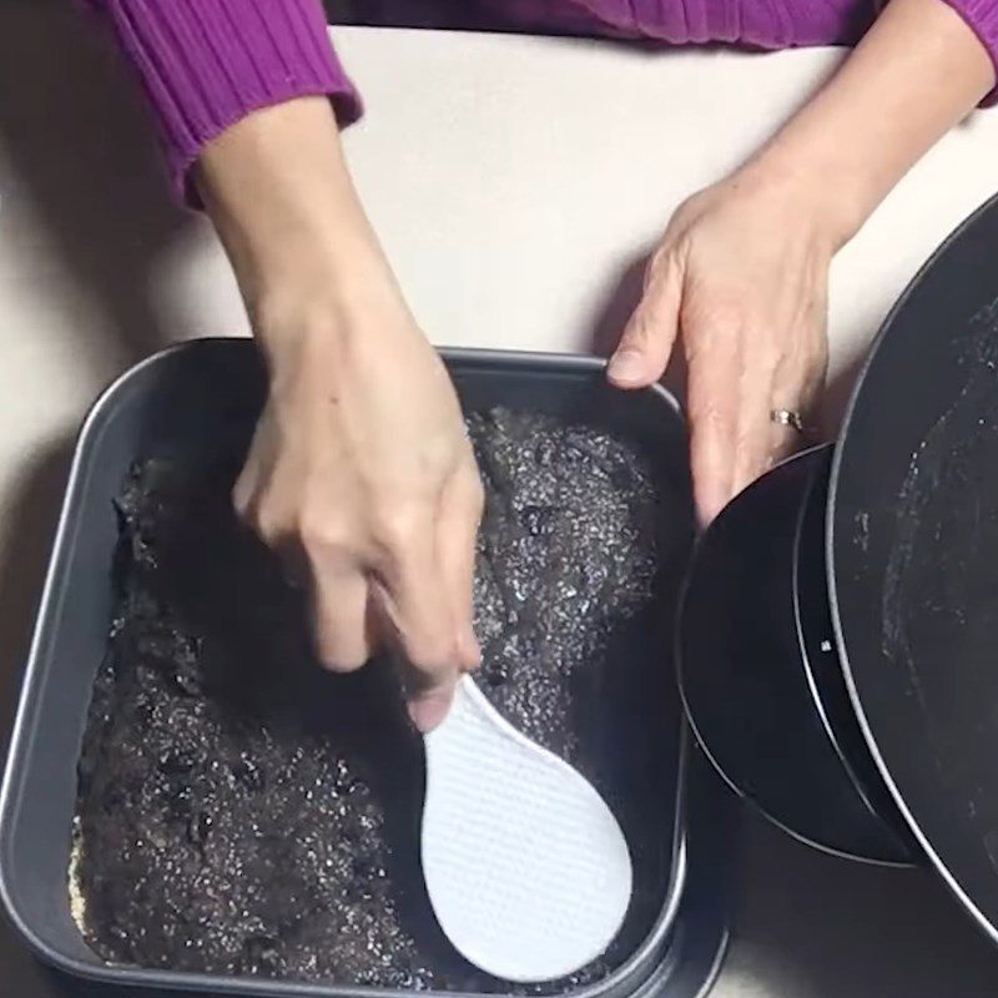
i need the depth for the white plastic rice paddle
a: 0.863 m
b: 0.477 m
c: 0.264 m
a: 0.863 m
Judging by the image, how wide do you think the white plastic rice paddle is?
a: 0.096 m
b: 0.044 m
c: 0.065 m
c: 0.065 m
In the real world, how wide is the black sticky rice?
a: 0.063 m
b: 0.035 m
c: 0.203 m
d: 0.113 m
c: 0.203 m
